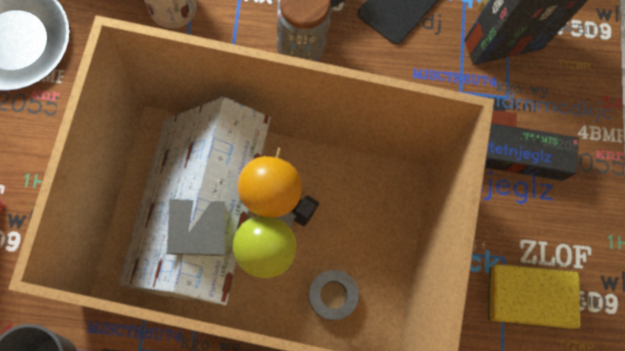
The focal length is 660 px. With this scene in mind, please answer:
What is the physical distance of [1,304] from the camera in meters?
0.754

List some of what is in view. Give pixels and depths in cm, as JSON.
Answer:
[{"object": "jar", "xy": [303, 20], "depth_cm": 73.6}]

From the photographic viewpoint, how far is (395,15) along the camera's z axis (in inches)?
34.14

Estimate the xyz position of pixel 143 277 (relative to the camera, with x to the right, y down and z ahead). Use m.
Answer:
(-0.176, 0.106, 0.680)

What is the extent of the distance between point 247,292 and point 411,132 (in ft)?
0.870

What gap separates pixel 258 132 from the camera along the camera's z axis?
0.685 m

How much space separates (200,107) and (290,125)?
0.122 metres

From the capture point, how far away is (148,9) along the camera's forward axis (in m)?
0.836

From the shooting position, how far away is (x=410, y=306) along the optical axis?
75.4 cm

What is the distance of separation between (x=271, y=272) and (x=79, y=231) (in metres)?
0.210

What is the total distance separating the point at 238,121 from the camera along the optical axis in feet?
2.203

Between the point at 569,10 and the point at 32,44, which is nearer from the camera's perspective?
the point at 569,10

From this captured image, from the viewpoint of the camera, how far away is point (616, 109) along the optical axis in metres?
0.862

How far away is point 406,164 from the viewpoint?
823mm

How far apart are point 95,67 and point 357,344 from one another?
42.0cm

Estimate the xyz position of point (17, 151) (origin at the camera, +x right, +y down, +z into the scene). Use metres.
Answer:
(-0.363, -0.029, 0.799)
